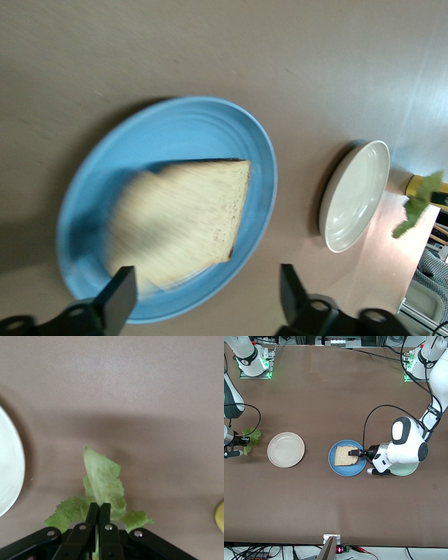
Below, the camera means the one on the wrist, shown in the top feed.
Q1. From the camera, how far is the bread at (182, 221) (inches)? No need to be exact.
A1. 8

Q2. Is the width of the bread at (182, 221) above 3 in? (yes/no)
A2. Yes.

